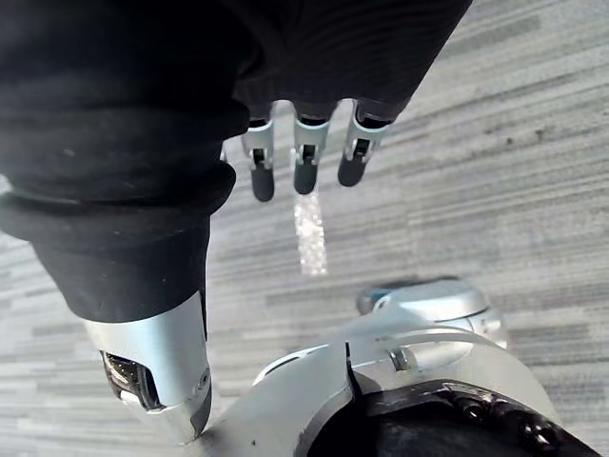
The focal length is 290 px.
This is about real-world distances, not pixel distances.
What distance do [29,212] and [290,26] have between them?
0.083 metres

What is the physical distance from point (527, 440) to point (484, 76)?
0.603 meters

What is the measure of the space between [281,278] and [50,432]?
0.948 metres

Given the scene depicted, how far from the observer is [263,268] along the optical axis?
0.646 metres

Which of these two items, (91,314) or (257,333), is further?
(257,333)

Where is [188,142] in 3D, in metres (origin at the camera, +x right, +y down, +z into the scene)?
(-0.024, -0.021, 0.063)

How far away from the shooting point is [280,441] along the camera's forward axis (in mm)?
137

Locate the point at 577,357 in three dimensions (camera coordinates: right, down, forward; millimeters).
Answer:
(446, 188, 449)

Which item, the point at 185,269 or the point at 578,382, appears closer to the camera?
the point at 185,269

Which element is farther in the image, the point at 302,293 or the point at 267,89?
the point at 302,293

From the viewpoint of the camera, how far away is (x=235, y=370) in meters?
0.657

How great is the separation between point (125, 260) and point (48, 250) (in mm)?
35

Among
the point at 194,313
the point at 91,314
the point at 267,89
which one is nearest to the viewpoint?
the point at 267,89

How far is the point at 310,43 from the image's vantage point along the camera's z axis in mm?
70

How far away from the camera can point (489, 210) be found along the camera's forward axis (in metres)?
0.504

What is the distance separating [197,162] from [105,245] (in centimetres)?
2.9

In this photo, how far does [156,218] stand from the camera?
0.066m

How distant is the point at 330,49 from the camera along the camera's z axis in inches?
2.90

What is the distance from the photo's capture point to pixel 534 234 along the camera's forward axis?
480 millimetres

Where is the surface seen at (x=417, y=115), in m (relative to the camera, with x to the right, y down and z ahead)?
(0.232, -0.238, 0.552)

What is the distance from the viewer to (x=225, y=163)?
0.083 meters

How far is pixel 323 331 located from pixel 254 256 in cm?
22.2

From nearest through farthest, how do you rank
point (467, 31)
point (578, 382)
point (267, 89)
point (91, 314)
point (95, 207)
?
point (95, 207) < point (267, 89) < point (91, 314) < point (578, 382) < point (467, 31)
